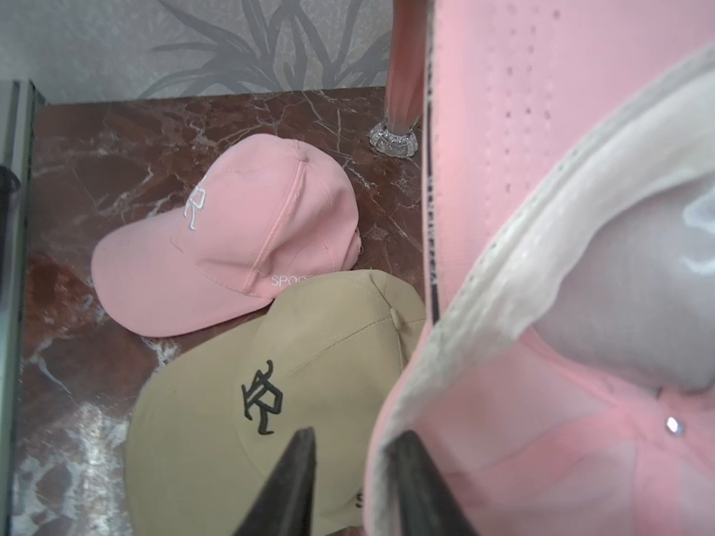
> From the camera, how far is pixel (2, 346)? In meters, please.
0.26 m
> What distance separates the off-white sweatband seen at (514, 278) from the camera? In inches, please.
3 in
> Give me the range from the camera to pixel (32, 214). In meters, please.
0.34 m
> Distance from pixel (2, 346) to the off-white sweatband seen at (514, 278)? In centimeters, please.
40 cm
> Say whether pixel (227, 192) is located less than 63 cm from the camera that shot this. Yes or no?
Yes
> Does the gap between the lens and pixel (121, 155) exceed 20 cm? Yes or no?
Yes
